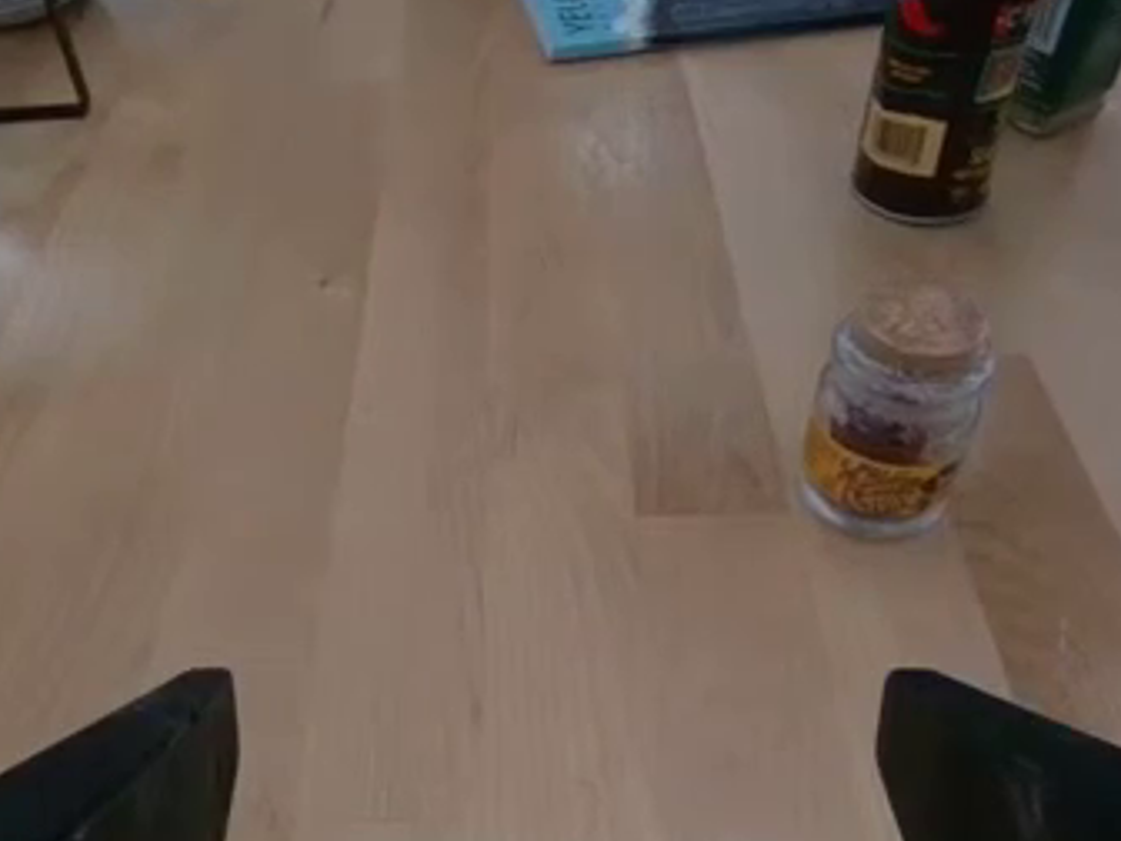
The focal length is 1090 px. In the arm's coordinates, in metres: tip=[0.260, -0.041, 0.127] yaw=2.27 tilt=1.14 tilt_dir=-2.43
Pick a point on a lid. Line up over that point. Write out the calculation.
Lid: pixel (919, 328)
Where the gripper would land: below the picture
Offset right in the picture: about 0.096 m
Offset up in the picture: about 0.157 m
Picture right, in the arm's axes = (cos(yaw), sin(yaw)) = (cos(2.27), sin(2.27)) = (-0.644, 0.765)
Picture up, in the arm's axes = (-sin(yaw), cos(yaw)) = (-0.765, -0.644)
Move = offset right * picture right + offset up * picture up = 0.096 * (-0.644, 0.765) + 0.157 * (-0.765, -0.644) = (-0.182, -0.028) m
New position = tip + move = (0.260, -0.041) + (-0.182, -0.028) = (0.078, -0.069) m
Distance to move = sqrt((-0.182)^2 + (-0.028)^2) = 0.184 m
Lined up already (within 0.02 m)? 0.184 >= 0.02, so no
